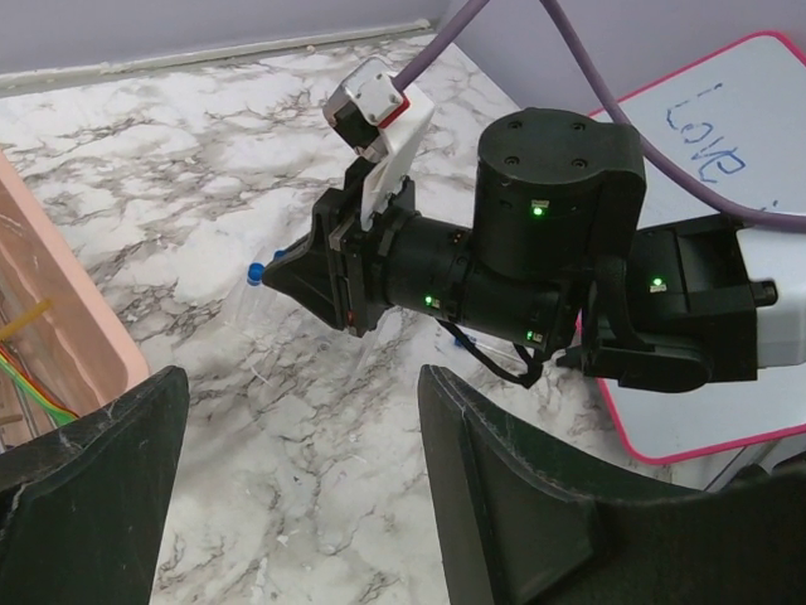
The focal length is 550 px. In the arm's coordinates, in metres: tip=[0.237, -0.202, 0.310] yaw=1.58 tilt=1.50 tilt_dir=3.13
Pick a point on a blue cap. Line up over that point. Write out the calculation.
Blue cap: at (255, 271)
Going straight down, the gripper lands at: (212, 574)
Gap right in the picture: about 0.002 m
Gap up in the picture: about 0.203 m
Picture right, in the arm's axes = (cos(yaw), sin(yaw)) = (cos(1.58), sin(1.58)) = (-0.009, 1.000)
Picture up, in the arm's axes = (-sin(yaw), cos(yaw)) = (-1.000, -0.009)
Move = gap right * picture right + gap up * picture up = 0.002 * (-0.009, 1.000) + 0.203 * (-1.000, -0.009) = (-0.203, 0.000) m
Target = tip + move = (0.237, -0.202) + (-0.203, 0.000) = (0.034, -0.202) m
Distance to move = sqrt((-0.203)^2 + 0.000^2) = 0.203 m
Lined up already (within 0.02 m)? 0.203 >= 0.02, so no
